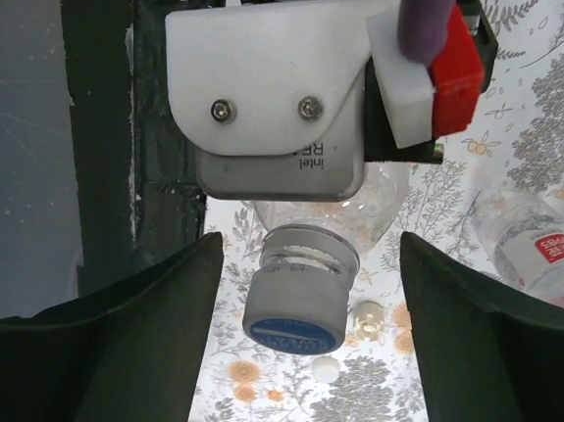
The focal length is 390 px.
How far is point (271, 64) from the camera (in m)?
0.083
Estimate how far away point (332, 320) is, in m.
0.103
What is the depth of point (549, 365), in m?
0.055
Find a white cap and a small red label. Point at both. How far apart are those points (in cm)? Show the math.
White cap: pixel (326, 367), depth: about 45.2 cm
Small red label: pixel (554, 246), depth: about 26.3 cm
Offset in the image plane: about 22.8 cm
Depth offset = 45.2 - 26.3 = 18.9 cm
Distance = sqrt(offset in the image plane^2 + depth offset^2) = sqrt(22.8^2 + 18.9^2) = 29.6 cm
